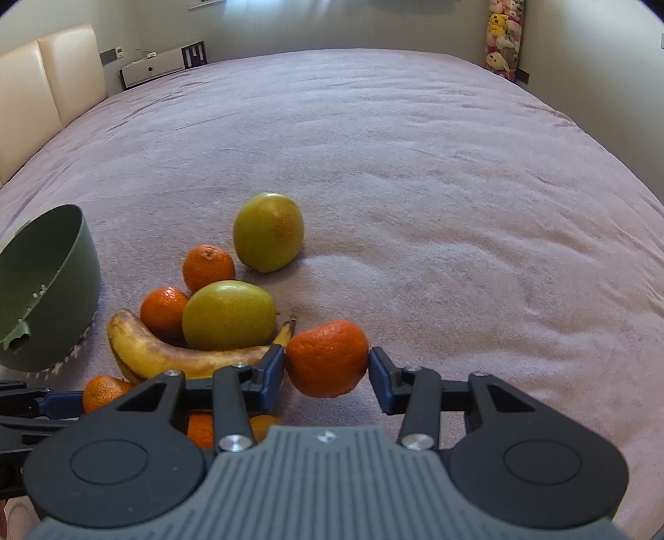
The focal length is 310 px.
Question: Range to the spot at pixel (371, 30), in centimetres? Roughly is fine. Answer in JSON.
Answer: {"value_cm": 163}

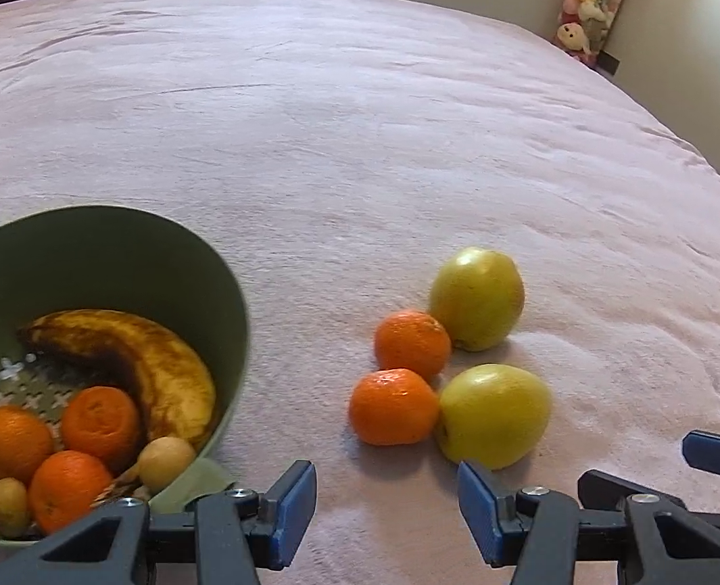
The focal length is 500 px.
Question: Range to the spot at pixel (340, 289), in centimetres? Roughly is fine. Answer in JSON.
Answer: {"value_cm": 36}

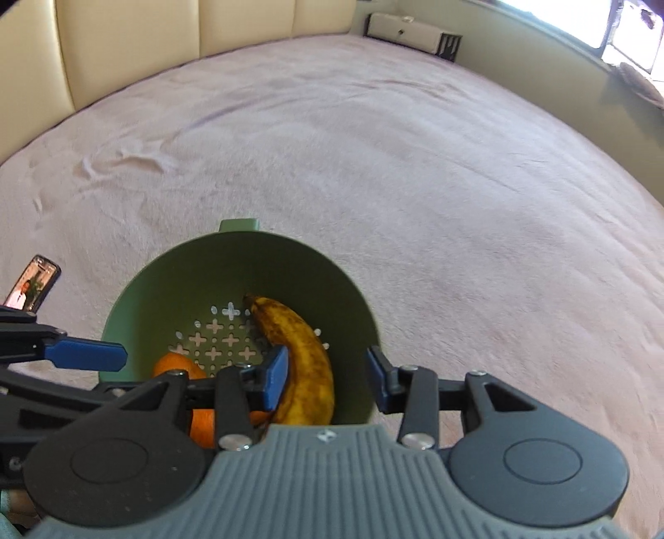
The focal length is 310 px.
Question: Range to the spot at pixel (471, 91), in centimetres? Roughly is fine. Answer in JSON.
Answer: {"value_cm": 85}

